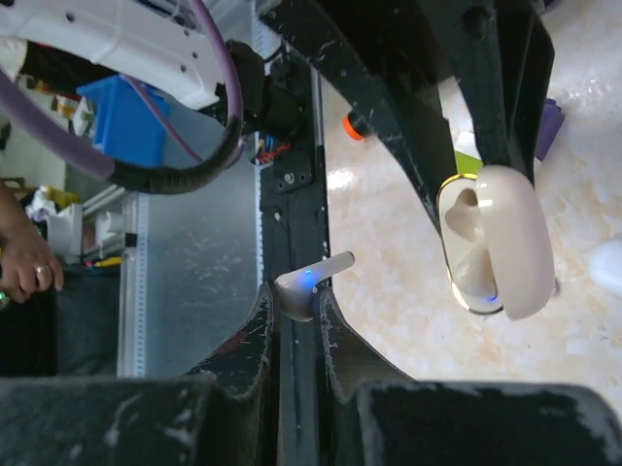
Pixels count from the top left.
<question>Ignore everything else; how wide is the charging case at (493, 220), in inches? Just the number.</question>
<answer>1.4</answer>
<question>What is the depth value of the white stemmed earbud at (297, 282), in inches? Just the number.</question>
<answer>5.4</answer>
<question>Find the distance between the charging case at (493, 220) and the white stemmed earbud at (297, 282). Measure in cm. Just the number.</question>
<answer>6.4</answer>
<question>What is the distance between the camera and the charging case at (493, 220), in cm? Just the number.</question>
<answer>13.0</answer>
